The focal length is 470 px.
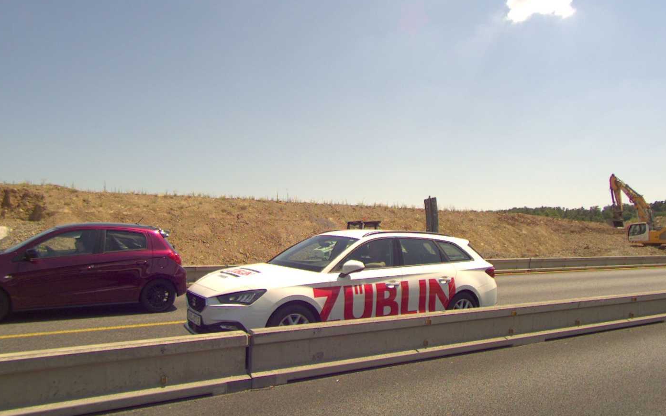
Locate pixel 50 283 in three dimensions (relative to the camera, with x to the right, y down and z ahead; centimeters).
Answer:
(-426, 109, 683)

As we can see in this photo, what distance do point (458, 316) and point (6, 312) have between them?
682 cm

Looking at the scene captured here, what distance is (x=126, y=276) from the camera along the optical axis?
294 inches

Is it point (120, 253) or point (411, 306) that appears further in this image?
point (120, 253)

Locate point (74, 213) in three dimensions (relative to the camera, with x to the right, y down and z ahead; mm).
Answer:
(-19289, 438, 34064)

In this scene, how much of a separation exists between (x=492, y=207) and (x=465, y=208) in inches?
213

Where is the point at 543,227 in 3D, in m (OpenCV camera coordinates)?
(28.29, 2.58, 65.22)

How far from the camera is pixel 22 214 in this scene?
34.3 metres

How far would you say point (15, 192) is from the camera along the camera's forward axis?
3480cm

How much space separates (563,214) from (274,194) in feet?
155

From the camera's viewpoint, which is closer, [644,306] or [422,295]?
[422,295]

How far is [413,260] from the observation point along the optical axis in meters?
6.37

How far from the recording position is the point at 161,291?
7859mm

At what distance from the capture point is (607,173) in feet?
171

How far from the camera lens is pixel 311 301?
17.5 ft

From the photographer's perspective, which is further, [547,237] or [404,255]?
[547,237]

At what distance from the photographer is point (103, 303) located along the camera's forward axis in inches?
312

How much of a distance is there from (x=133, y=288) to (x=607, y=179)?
55300 mm

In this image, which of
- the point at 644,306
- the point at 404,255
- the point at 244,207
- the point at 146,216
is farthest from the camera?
the point at 244,207

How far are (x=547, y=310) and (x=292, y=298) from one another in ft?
12.7

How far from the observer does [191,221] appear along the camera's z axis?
38357 millimetres

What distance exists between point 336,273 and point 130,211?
115ft

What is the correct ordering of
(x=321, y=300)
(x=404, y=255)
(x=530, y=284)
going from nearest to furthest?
(x=321, y=300)
(x=404, y=255)
(x=530, y=284)
